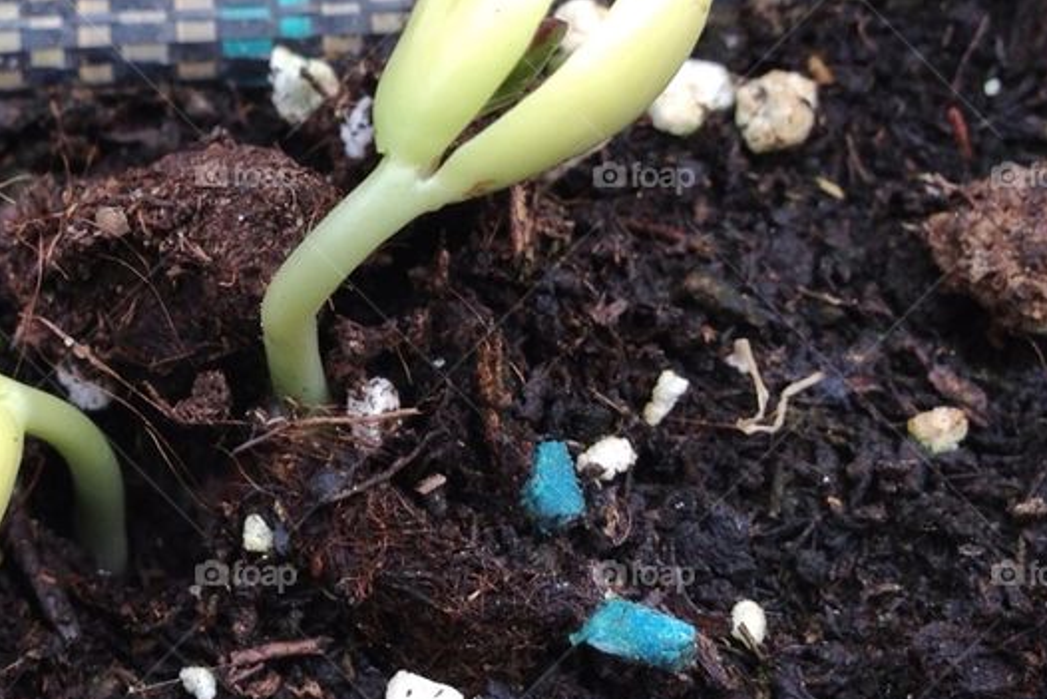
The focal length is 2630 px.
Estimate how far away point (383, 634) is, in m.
0.218
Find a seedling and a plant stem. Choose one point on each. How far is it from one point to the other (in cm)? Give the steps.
Seedling: at (492, 72), depth: about 19.1 cm
Plant stem: at (331, 269), depth: about 20.5 cm
Difference in the image plane: about 1.8 cm
Depth difference = 20.5 - 19.1 = 1.4 cm
Distance = sqrt(difference in the image plane^2 + depth difference^2) = sqrt(1.8^2 + 1.4^2) = 2.3 cm
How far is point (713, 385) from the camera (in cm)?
23.1
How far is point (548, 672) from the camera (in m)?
0.217
